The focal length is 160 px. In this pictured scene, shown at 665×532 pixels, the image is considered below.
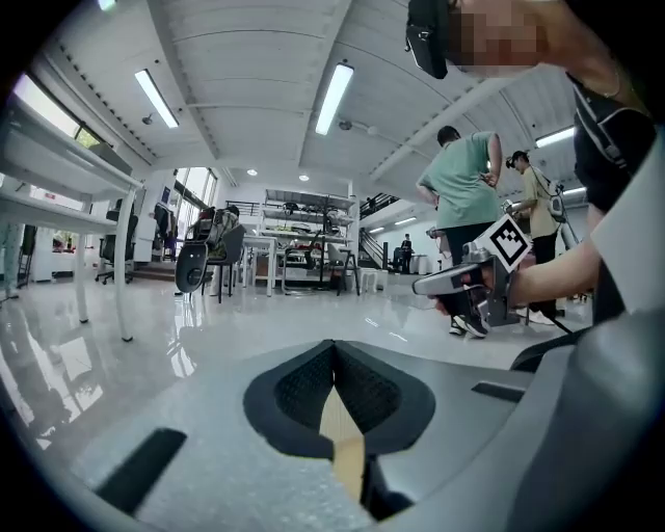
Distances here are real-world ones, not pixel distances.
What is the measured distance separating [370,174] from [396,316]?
3.735 meters

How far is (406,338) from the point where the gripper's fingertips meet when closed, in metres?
1.006

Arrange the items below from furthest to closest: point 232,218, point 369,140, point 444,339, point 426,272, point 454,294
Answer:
point 426,272, point 369,140, point 232,218, point 444,339, point 454,294

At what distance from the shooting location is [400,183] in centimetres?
399.9

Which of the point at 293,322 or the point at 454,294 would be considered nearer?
the point at 454,294

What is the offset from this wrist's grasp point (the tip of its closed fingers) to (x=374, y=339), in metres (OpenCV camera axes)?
(0.257, 0.417, 0.774)

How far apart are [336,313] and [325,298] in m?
0.649

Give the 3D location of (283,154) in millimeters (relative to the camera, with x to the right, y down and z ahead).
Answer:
(-1091, -2466, 3092)

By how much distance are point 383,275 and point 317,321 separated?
7.389 ft

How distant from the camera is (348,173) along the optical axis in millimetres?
3716

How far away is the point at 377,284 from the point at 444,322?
6.442ft

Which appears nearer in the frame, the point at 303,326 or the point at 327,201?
the point at 303,326

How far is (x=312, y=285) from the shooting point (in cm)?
313.3

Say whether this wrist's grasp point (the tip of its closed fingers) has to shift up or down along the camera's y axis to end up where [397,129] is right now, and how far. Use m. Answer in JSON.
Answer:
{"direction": "up", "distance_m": 2.434}

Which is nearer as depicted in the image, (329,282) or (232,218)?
(232,218)

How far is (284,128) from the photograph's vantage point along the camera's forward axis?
2.321 meters

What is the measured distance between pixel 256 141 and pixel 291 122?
0.967 metres

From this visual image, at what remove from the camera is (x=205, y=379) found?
15.45 inches

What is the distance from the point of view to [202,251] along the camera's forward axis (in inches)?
45.42

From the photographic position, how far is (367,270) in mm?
2645

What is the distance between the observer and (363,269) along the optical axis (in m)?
2.658

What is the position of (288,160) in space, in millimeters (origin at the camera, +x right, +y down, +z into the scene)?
(-1023, -2442, 3317)

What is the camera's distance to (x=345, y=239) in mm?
3207

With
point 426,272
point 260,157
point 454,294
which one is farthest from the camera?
point 426,272

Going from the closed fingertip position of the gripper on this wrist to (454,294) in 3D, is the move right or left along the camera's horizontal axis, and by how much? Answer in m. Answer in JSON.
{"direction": "right", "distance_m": 0.202}

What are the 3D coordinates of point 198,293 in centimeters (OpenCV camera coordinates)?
(-166.0, 39.4, 161.8)

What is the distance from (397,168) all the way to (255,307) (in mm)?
4131
